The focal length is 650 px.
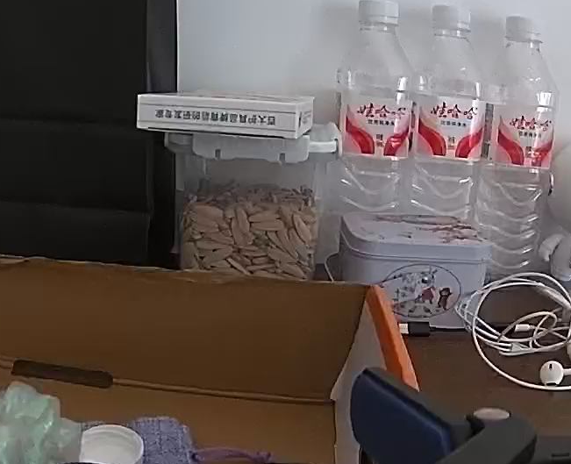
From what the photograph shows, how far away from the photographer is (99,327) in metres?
0.335

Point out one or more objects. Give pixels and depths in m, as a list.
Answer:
- purple knit bag (160, 446): 0.275 m

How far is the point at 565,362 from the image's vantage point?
411 mm

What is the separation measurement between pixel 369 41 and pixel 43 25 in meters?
0.256

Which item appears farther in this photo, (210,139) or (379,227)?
(379,227)

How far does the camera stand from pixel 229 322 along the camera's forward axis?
332 mm

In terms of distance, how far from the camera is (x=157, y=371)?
1.122 feet

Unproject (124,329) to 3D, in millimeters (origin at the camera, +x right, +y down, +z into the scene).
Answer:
(-84, 52, 335)

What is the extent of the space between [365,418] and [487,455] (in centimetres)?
4.9

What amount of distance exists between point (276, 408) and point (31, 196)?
0.828 ft

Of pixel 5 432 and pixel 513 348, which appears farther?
pixel 513 348

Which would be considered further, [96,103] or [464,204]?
[464,204]

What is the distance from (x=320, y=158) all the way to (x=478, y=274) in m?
0.141

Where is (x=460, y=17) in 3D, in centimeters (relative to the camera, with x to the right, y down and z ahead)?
(15.0, -17.2, 50.4)

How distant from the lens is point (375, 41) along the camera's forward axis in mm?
511

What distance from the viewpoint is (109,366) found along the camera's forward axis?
0.343m

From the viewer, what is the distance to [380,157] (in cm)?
51.1

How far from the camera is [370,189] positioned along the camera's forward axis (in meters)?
0.519
